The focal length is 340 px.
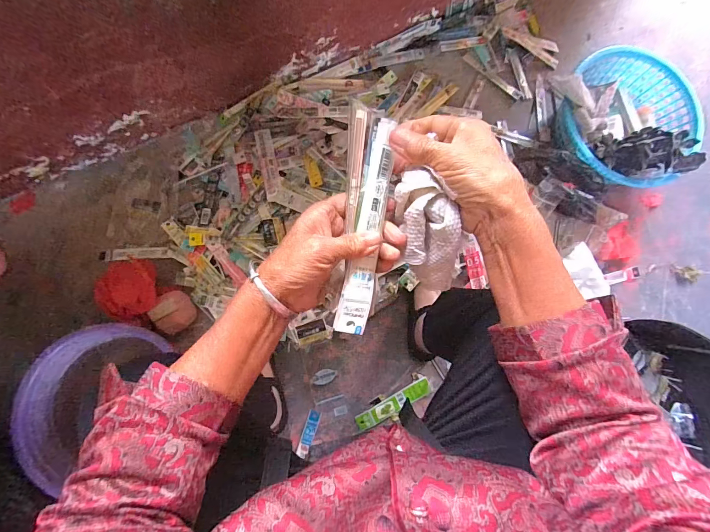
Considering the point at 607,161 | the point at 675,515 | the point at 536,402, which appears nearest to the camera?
the point at 675,515

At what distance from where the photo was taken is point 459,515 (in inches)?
8.07

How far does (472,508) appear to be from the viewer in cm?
20.6

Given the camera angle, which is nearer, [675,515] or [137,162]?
[675,515]

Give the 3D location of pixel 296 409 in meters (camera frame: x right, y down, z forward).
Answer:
(-0.124, 0.302, 0.707)

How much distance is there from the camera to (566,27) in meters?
0.931

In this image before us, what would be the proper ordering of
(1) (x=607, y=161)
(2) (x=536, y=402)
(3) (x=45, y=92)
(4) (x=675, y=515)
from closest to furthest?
(4) (x=675, y=515)
(2) (x=536, y=402)
(3) (x=45, y=92)
(1) (x=607, y=161)

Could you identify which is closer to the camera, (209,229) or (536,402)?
(536,402)

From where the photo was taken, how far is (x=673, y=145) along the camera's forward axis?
2.352ft

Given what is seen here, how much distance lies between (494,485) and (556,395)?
0.089 m

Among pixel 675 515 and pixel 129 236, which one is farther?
pixel 129 236

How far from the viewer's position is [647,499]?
190 mm

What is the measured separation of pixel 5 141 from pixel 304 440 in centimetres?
80.5

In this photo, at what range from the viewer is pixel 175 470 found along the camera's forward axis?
23.3 cm

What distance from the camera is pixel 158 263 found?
2.345 ft

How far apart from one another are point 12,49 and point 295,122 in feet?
1.493

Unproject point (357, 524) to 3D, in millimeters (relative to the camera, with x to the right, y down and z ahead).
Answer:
(1, 157, 203)

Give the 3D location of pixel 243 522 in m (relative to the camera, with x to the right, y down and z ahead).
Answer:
(-0.070, 0.161, 0.211)

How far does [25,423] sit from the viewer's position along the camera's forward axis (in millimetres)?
570

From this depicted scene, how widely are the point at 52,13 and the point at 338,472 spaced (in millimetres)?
693

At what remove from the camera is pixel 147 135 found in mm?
744

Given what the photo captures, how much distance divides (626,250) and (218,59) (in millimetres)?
997

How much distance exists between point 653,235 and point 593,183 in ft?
0.773
